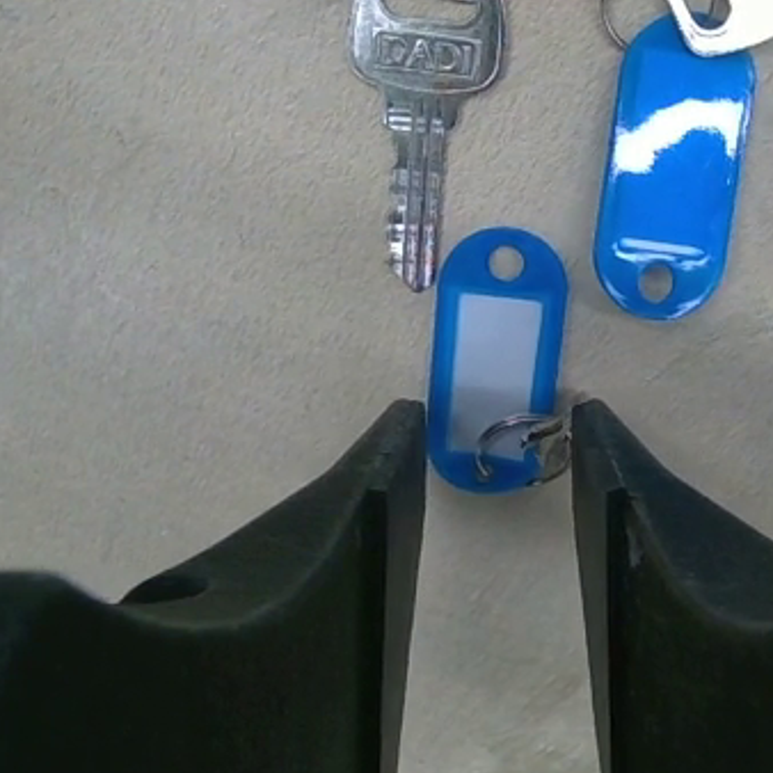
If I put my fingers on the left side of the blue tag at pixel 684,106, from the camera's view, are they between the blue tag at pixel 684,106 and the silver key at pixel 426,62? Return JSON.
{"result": "yes"}
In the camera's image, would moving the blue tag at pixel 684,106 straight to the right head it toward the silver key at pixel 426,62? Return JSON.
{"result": "no"}
